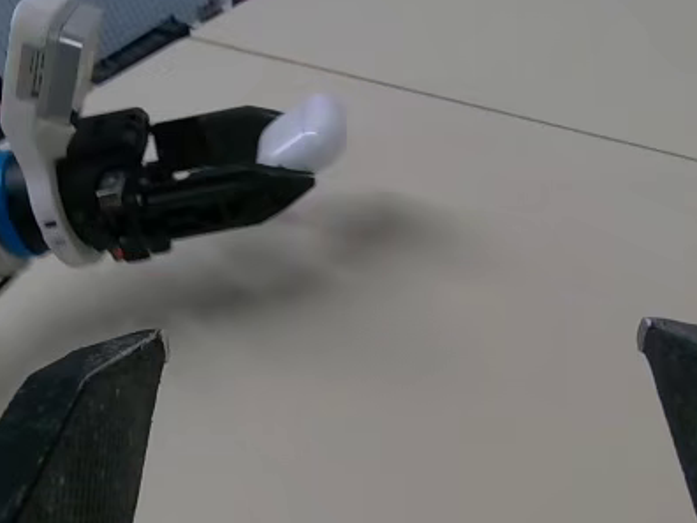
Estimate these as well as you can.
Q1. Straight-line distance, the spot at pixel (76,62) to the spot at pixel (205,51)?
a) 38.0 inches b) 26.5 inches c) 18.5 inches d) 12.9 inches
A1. c

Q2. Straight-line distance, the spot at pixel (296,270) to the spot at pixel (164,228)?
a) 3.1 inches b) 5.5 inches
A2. a

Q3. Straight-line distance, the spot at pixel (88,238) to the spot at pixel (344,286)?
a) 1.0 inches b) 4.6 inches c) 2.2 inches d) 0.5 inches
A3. b

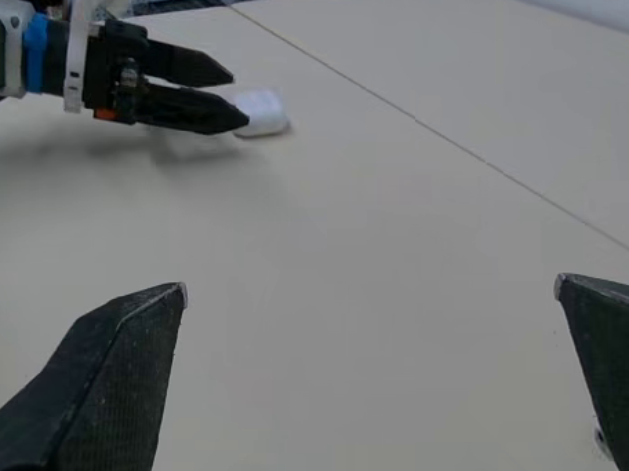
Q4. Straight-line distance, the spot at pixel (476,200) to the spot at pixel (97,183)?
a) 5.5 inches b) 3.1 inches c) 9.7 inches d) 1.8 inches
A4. c

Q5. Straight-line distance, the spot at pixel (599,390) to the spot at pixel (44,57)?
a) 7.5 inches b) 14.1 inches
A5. b

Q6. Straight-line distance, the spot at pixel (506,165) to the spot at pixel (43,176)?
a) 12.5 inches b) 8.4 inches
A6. a

